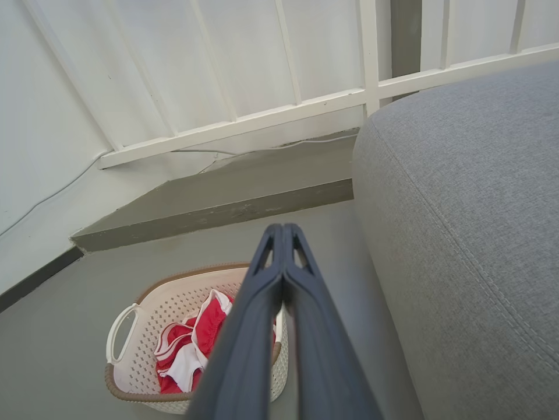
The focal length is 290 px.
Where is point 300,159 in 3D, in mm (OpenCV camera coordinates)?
(70, -166, 941)

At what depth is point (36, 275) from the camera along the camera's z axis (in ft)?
2.804

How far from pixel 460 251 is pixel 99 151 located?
991 mm

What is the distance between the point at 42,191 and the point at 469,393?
3.438ft

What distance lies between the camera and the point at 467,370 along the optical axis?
0.701ft

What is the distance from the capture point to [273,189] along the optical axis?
837 millimetres

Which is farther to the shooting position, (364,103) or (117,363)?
(364,103)

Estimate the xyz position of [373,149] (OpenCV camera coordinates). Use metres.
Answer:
(0.142, -0.092, 0.433)

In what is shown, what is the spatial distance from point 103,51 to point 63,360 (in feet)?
2.733

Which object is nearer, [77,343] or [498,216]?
[498,216]

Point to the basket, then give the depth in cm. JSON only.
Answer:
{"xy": [165, 304], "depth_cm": 55.9}

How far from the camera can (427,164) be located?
32.5 centimetres

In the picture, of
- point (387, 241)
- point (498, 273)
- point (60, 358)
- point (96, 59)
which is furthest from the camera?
point (96, 59)

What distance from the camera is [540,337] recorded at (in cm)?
17.0

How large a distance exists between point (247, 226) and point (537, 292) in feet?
2.332

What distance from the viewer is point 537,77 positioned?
362 millimetres

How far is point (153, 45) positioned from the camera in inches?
34.74

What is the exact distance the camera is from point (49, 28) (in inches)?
27.20
